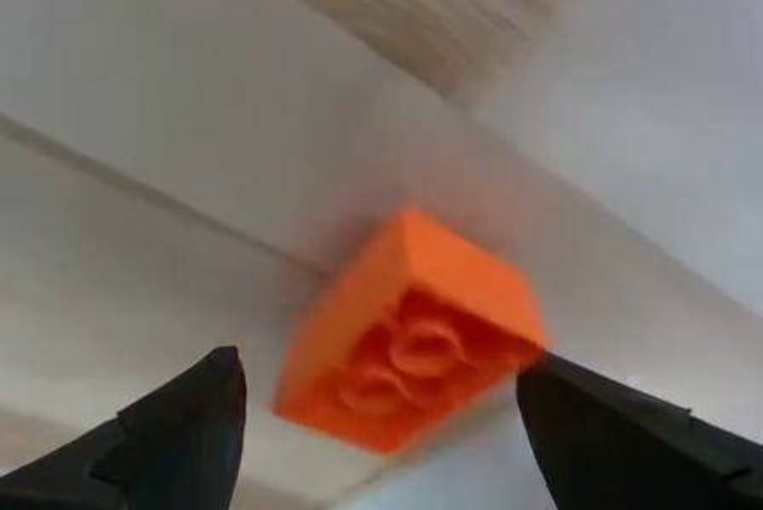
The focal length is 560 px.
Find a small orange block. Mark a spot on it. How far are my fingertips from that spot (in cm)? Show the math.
Where the fingertips would meet: pixel (390, 372), depth ~ 10.9 cm
Small orange block: pixel (419, 331), depth ~ 9.6 cm
Forward = object depth - fingertip depth = 9.6 - 10.9 = -1.3 cm
Right of the fingertips ~ 0.4 cm
Down from the fingertips ~ -0.9 cm
Distance = sqrt(forward**2 + right**2 + down**2) = sqrt((-1.3)**2 + 0.4**2 + (-0.9)**2) = 1.6 cm
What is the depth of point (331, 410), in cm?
11.5
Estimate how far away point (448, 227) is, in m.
0.113
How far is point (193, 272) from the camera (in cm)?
12.2
